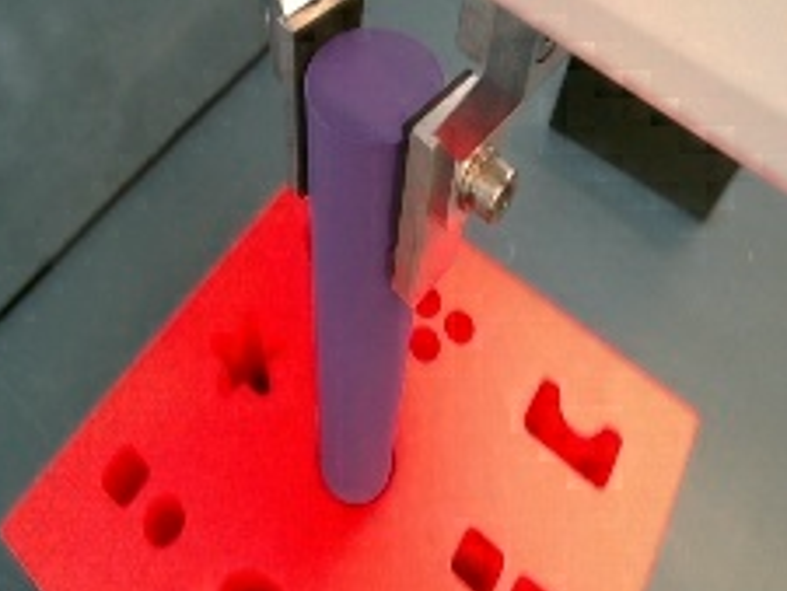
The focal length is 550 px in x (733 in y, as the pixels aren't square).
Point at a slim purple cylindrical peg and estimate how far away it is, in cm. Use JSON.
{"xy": [362, 89], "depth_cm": 12.4}
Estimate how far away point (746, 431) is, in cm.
31.0
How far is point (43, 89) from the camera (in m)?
0.345
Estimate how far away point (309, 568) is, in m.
0.229
